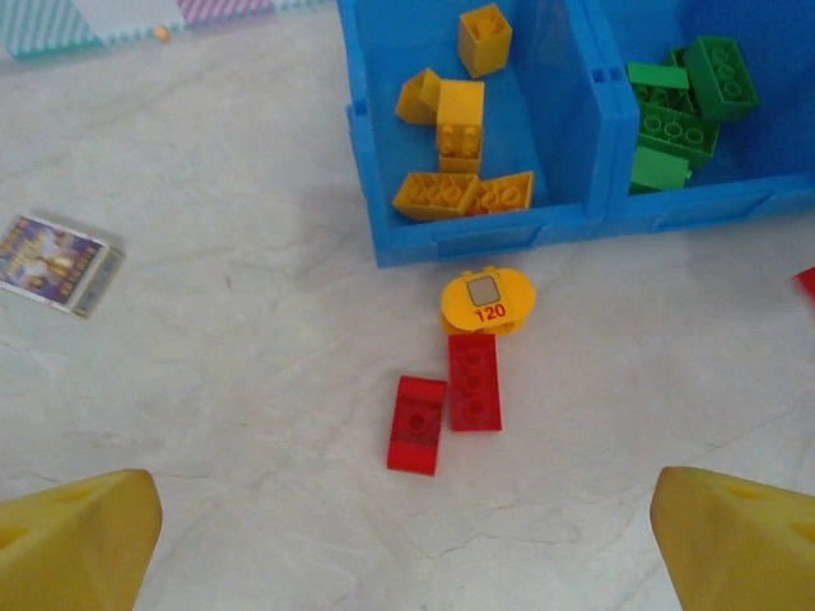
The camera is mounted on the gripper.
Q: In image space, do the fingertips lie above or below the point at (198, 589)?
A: above
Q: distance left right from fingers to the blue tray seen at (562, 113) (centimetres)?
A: 11.2 cm to the right
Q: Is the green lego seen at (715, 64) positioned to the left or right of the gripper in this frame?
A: right
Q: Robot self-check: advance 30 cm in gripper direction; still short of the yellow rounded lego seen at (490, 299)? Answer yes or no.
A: no
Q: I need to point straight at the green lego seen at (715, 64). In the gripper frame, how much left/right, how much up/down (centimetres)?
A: 23.7 cm to the right / 7.3 cm up
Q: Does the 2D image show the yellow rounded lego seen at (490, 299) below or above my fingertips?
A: above
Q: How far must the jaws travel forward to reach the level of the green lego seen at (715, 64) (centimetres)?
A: 34.7 cm
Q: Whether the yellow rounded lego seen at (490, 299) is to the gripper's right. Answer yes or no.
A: yes
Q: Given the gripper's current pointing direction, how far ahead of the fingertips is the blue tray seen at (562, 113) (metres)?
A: 0.301 m
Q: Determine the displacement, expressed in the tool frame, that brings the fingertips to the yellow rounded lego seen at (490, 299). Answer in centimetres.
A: 6.0 cm to the right / 7.0 cm down / 23.5 cm forward
